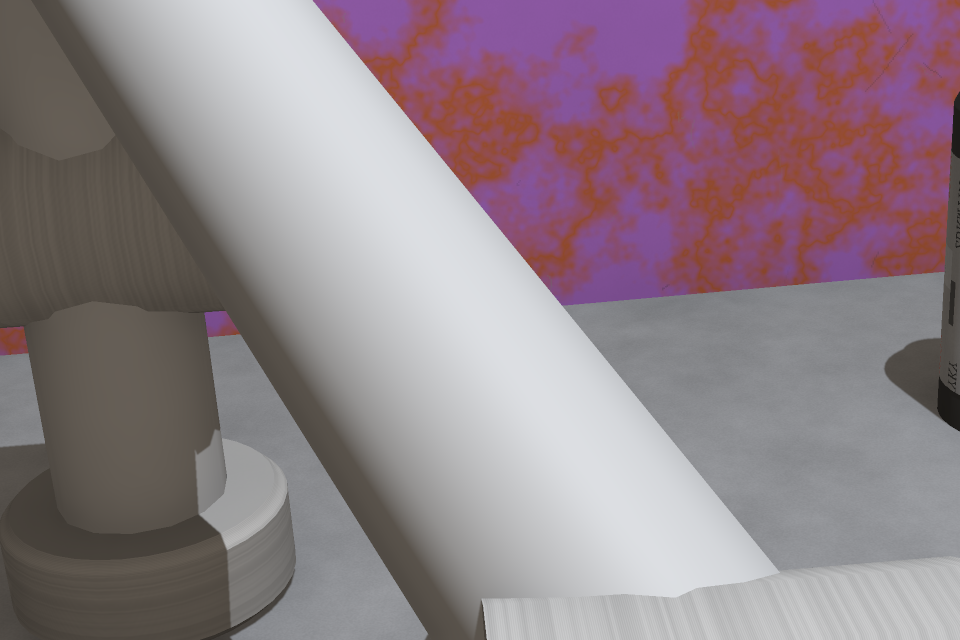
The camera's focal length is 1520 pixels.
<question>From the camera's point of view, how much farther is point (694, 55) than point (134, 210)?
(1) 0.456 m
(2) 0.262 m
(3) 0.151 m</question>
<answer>(2) 0.262 m</answer>
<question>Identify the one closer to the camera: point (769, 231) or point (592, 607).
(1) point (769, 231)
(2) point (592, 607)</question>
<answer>(2) point (592, 607)</answer>
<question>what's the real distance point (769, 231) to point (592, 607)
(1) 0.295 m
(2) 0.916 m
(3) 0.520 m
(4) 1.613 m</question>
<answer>(3) 0.520 m</answer>
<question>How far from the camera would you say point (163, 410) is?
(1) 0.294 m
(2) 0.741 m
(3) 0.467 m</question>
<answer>(3) 0.467 m</answer>
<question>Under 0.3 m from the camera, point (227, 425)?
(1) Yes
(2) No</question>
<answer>(2) No</answer>
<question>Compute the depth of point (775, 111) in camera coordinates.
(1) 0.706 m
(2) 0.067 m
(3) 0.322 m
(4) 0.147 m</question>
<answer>(1) 0.706 m</answer>
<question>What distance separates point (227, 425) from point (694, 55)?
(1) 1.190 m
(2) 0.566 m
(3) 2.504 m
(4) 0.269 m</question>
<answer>(4) 0.269 m</answer>
